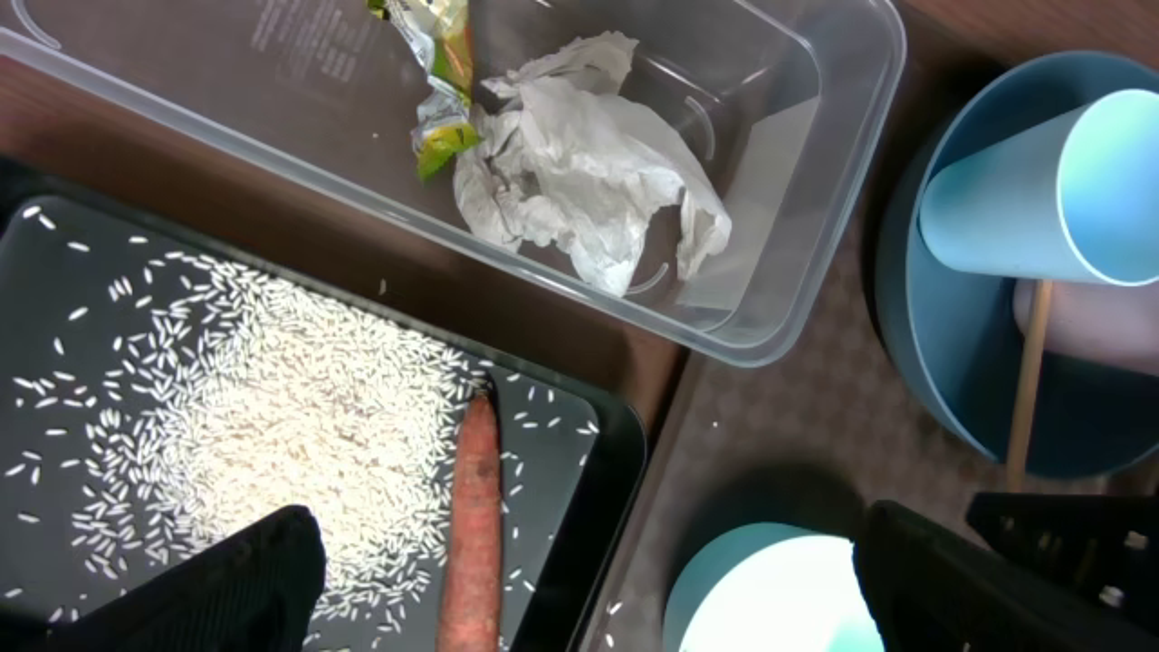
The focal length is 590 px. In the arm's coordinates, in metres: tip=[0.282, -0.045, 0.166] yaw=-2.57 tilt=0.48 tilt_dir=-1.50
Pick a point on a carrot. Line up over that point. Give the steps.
Carrot: pixel (468, 618)
Going straight down, the gripper lands at: (486, 387)
Error right in the picture: about -0.010 m
Error up in the picture: about -0.093 m
Picture right, in the arm's axes = (cos(yaw), sin(yaw)) = (cos(-2.57), sin(-2.57)) = (-0.841, -0.541)
Picture up, in the arm's axes = (-sin(yaw), cos(yaw)) = (0.541, -0.841)
Move = error right * picture right + error up * picture up = -0.010 * (-0.841, -0.541) + (-0.093) * (0.541, -0.841) = (-0.042, 0.084) m
Goal = tip + move = (0.282, -0.045) + (-0.042, 0.084) = (0.240, 0.039) m
Length of the move = sqrt((-0.042)^2 + 0.084^2) = 0.094 m
Lined up to begin with (within 0.02 m)? 0.094 >= 0.02, so no
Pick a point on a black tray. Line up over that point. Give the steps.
Black tray: pixel (569, 533)
Going straight down, the gripper lands at: (486, 387)
Error right in the picture: about 0.038 m
Error up in the picture: about -0.070 m
Picture right, in the arm's axes = (cos(yaw), sin(yaw)) = (cos(-2.57), sin(-2.57)) = (-0.841, -0.541)
Picture up, in the arm's axes = (-sin(yaw), cos(yaw)) = (0.541, -0.841)
Move = error right * picture right + error up * picture up = 0.038 * (-0.841, -0.541) + (-0.070) * (0.541, -0.841) = (-0.070, 0.038) m
Goal = tip + move = (0.282, -0.045) + (-0.070, 0.038) = (0.212, -0.007) m
Length of the move = sqrt((-0.070)^2 + 0.038^2) = 0.080 m
Lined up to begin with (within 0.02 m)? 0.080 >= 0.02, so no
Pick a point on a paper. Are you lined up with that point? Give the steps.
Paper: pixel (582, 163)
Going straight down, the gripper lands at: (486, 387)
Error right in the picture: about 0.029 m
Error up in the picture: about 0.089 m
Picture right, in the arm's axes = (cos(yaw), sin(yaw)) = (cos(-2.57), sin(-2.57)) = (-0.841, -0.541)
Picture up, in the arm's axes = (-sin(yaw), cos(yaw)) = (0.541, -0.841)
Move = error right * picture right + error up * picture up = 0.029 * (-0.841, -0.541) + 0.089 * (0.541, -0.841) = (0.024, -0.091) m
Goal = tip + move = (0.282, -0.045) + (0.024, -0.091) = (0.306, -0.136) m
Length of the move = sqrt(0.024^2 + (-0.091)^2) = 0.094 m
Lined up (within 0.02 m)? 0.094 >= 0.02, so no
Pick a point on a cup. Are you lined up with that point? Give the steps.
Cup: pixel (1040, 209)
Going straight down, the gripper lands at: (486, 387)
Error right in the picture: about 0.208 m
Error up in the picture: about 0.077 m
Picture right, in the arm's axes = (cos(yaw), sin(yaw)) = (cos(-2.57), sin(-2.57)) = (-0.841, -0.541)
Picture up, in the arm's axes = (-sin(yaw), cos(yaw)) = (0.541, -0.841)
Move = error right * picture right + error up * picture up = 0.208 * (-0.841, -0.541) + 0.077 * (0.541, -0.841) = (-0.133, -0.177) m
Goal = tip + move = (0.282, -0.045) + (-0.133, -0.177) = (0.149, -0.222) m
Length of the move = sqrt((-0.133)^2 + (-0.177)^2) = 0.221 m
Lined up (within 0.02 m)? 0.221 >= 0.02, so no
